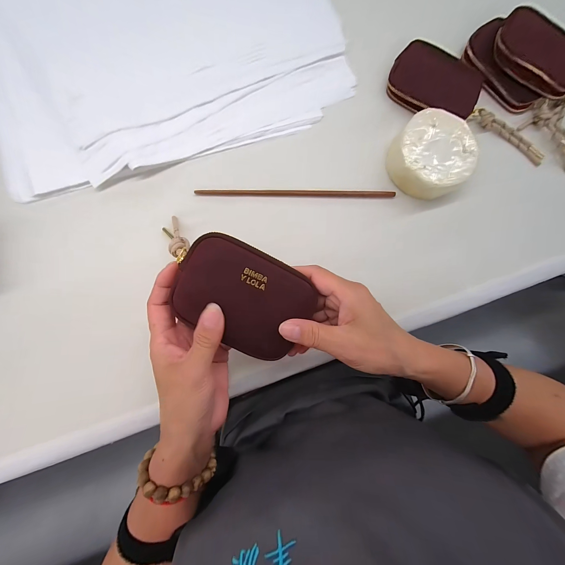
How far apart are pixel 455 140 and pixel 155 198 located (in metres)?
0.358

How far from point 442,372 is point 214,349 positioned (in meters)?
0.197

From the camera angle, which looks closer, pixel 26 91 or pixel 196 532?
pixel 196 532

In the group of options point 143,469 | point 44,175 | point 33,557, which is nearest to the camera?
point 143,469

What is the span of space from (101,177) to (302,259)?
257mm

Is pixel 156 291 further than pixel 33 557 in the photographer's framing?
No

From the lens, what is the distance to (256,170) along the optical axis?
0.305 meters

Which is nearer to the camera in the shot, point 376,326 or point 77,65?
point 376,326

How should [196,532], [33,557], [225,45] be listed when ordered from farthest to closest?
[33,557], [225,45], [196,532]

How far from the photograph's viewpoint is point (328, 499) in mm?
153

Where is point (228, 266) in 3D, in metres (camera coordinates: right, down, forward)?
(-0.043, -0.013, 0.195)

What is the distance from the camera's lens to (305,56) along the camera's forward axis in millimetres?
309

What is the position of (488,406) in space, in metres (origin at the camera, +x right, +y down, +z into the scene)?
(0.197, 0.118, 0.232)

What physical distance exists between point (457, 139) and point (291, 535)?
1.313 feet

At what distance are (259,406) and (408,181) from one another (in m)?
0.338

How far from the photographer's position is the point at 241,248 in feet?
0.652

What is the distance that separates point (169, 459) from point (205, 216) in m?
0.245

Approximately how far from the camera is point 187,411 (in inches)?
7.10

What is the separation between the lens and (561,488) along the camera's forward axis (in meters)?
0.185

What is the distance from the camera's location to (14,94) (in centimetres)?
27.5

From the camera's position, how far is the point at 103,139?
0.898ft

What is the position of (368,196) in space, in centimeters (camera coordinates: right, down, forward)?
(11.1, -11.2, 31.5)

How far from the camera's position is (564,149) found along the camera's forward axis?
326mm
